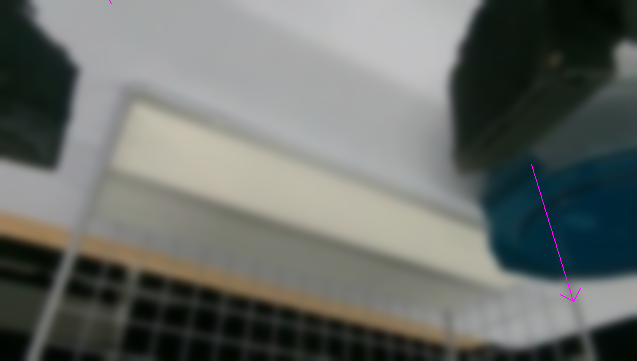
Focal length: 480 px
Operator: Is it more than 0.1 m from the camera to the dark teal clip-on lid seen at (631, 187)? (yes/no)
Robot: yes
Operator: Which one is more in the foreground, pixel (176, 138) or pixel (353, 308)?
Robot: Pixel (176, 138), it seems.
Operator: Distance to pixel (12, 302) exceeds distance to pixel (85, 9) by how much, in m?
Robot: Pixel (12, 302) is 1.191 m farther back.
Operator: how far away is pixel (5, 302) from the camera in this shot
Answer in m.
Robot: The depth is 1.435 m.
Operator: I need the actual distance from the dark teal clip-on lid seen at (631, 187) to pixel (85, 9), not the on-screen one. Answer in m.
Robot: I get 0.302 m.
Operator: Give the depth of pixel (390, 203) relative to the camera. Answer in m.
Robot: Around 0.371 m.
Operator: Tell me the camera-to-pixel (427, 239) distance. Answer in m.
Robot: About 0.419 m.
